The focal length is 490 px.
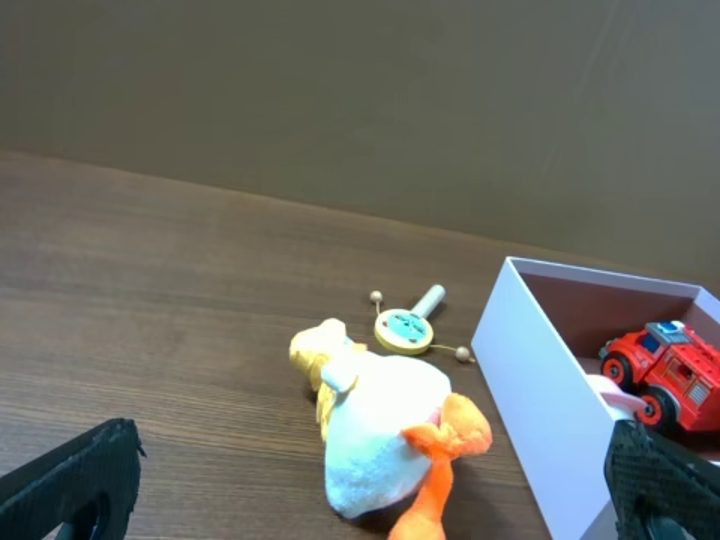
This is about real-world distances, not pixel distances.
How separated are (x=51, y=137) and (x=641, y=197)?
2.371 ft

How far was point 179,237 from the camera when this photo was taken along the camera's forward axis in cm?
48.1

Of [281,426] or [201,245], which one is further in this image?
[201,245]

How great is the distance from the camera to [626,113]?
55.8cm

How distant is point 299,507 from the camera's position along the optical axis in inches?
10.36

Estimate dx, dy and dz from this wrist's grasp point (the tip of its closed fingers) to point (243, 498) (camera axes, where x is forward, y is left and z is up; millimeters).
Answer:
(166, 64, -89)

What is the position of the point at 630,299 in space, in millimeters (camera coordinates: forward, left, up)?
(405, -231, -25)

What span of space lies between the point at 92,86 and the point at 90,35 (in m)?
0.052

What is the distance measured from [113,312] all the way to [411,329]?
233mm

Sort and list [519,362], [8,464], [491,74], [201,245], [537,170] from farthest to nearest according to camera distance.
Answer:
[537,170] > [491,74] > [201,245] > [519,362] > [8,464]

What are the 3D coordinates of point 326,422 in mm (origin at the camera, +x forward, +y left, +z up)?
(283, 19, -88)

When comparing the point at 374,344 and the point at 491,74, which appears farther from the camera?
the point at 491,74

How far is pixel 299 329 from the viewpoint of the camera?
0.397 metres

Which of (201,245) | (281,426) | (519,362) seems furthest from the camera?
(201,245)

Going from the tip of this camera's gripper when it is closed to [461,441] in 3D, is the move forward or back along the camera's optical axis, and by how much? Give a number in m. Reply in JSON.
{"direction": "forward", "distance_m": 0.131}

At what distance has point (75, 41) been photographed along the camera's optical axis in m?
0.516

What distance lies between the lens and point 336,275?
482 millimetres

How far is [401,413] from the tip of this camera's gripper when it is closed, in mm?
150

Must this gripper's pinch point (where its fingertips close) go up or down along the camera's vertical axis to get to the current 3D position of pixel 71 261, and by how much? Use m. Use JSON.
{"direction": "up", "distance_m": 0.041}

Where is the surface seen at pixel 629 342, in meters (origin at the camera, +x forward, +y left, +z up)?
(0.403, -0.228, -0.062)

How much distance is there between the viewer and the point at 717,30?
1.677 ft

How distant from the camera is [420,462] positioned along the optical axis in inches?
9.52

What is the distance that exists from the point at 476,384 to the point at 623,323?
5.98 inches

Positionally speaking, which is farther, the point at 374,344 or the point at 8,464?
the point at 374,344

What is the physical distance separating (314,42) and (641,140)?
0.403 meters

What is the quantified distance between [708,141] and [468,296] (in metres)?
0.373

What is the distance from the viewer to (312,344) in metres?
0.314
